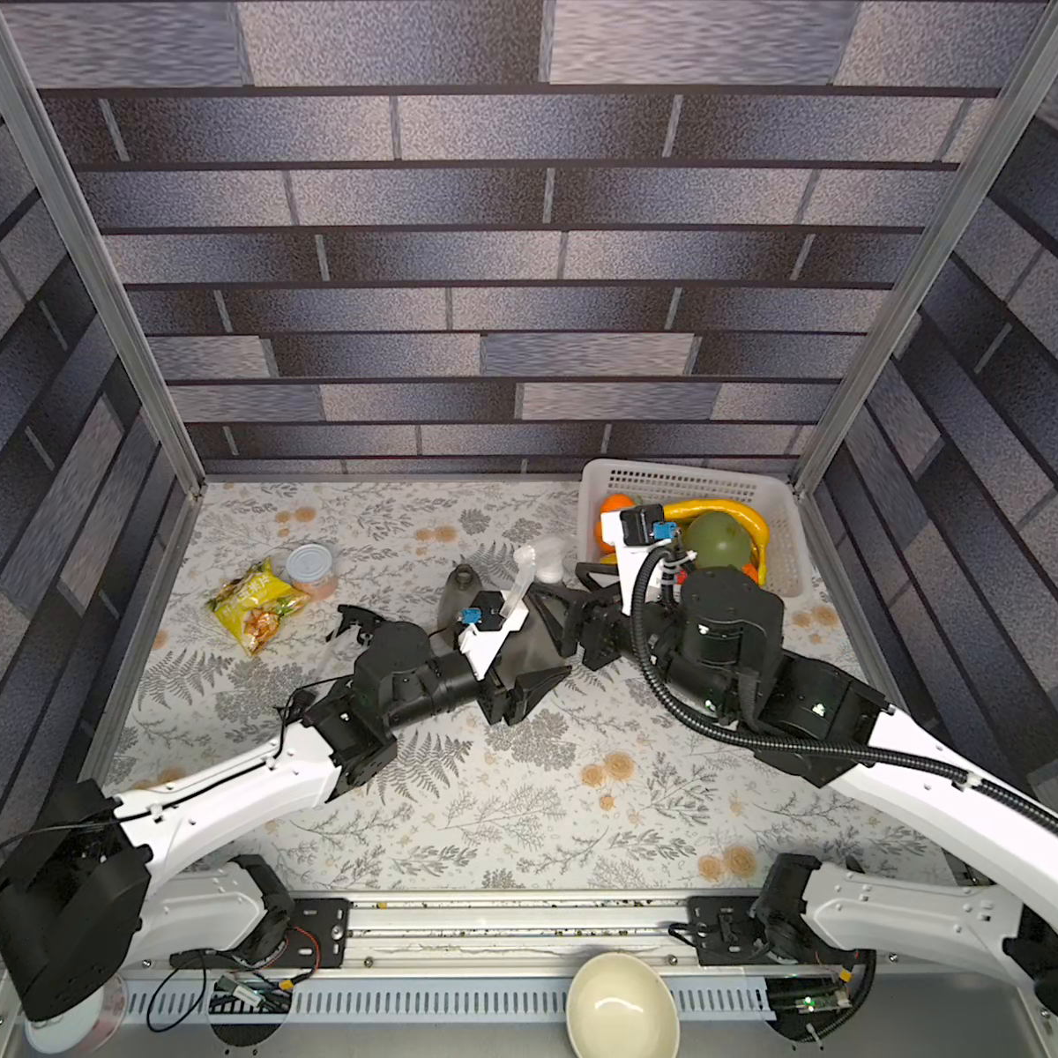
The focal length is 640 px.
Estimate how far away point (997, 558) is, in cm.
81.4
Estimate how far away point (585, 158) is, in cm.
84.7
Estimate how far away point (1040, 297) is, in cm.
75.3
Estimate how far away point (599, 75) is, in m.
0.783
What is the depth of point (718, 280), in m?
0.974
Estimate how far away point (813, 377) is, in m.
1.112
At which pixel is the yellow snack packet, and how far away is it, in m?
(253, 605), 1.007 m
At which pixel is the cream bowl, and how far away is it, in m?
(620, 1005), 0.704 m
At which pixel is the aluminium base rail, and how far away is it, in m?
(657, 928), 0.771 m
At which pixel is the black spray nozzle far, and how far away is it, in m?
(350, 615), 1.027 m
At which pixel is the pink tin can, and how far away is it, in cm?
(309, 567), 102.9 cm
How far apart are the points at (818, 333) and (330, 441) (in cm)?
86.5
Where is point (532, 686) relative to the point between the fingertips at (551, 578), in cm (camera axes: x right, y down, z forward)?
-1.9, 10.9, -0.2
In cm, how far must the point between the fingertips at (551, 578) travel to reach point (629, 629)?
11.4
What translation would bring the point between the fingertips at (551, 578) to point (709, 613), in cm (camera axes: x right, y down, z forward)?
8.9, 1.3, -18.7
